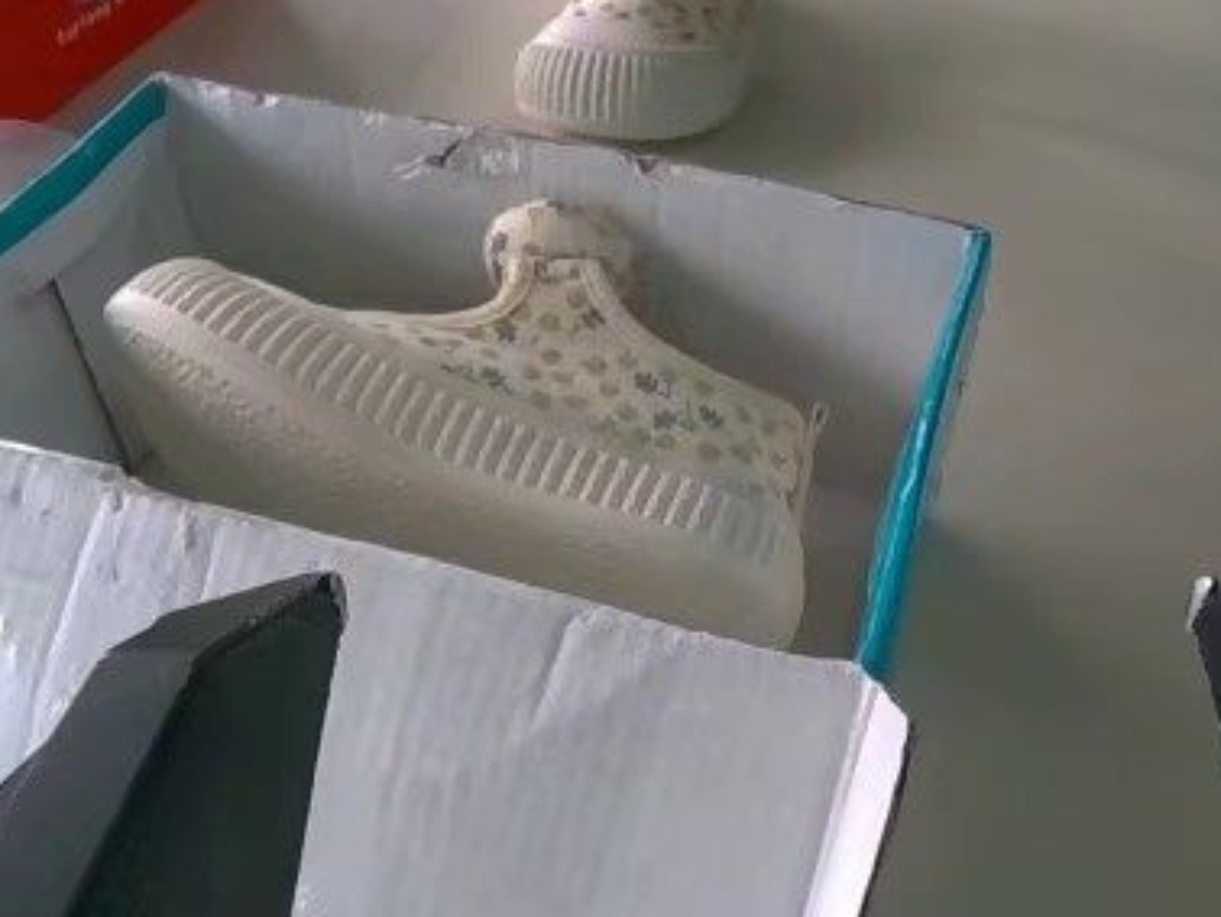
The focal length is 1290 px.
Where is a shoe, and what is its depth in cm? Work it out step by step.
Position in the image: (526, 439)
Edge pixels: (128, 288), (808, 465)
Size in the image = sqrt((808 - 128)^2 + (465 - 288)^2) = 703 px
True size: about 15.1 cm
Depth = focal length * true size / size in the image = 1290 * 15.1 / 703 = 27.7 cm
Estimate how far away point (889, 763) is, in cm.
18.0
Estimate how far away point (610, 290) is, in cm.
29.1
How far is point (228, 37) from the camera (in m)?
0.506
